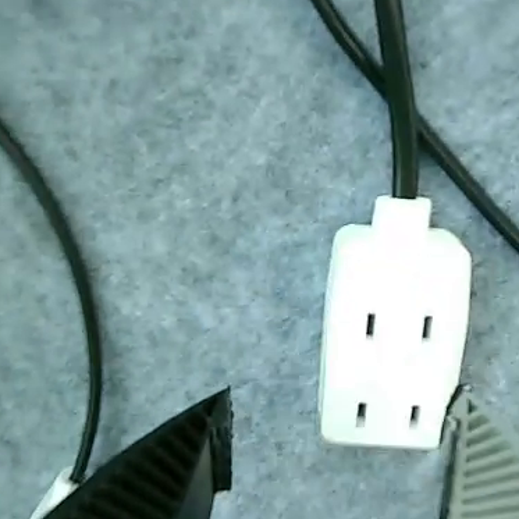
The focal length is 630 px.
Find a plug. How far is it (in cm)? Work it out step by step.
Position in the image: (397, 299)
Endpoints: (388, 445), (403, 200)
Size in pixels = sqrt((403 - 388)^2 + (445 - 200)^2) = 245 px
Actual size: about 5.2 cm
Depth = focal length * actual size / size in pixels = 630 * 5.2 / 245 = 13.4 cm
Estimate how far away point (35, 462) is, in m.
0.177
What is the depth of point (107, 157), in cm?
14.0
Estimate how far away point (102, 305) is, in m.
0.156
